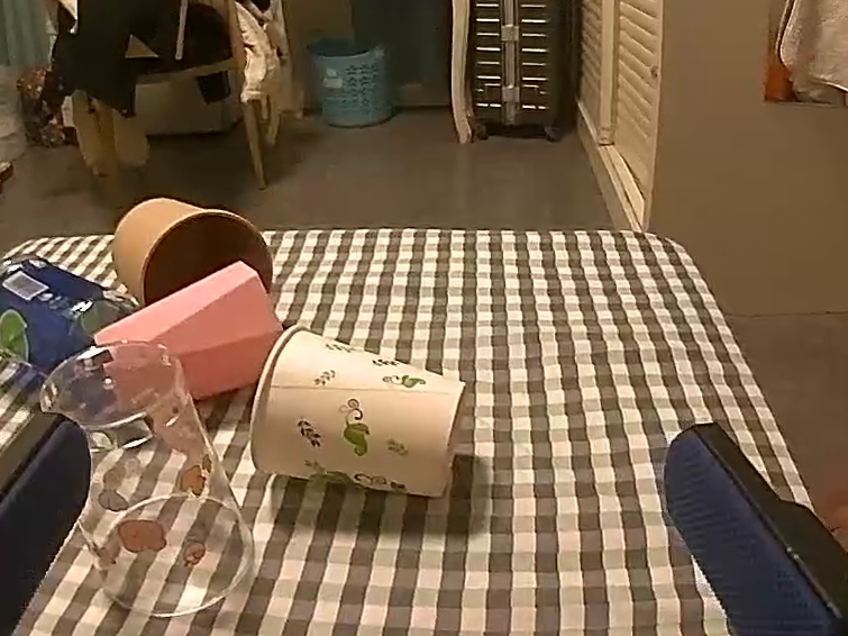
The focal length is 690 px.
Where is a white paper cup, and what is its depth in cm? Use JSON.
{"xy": [339, 412], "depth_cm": 27.2}
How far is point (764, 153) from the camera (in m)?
1.119
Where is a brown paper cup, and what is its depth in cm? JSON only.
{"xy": [165, 245], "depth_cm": 39.2}
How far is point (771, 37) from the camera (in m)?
1.038
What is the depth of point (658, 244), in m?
0.494
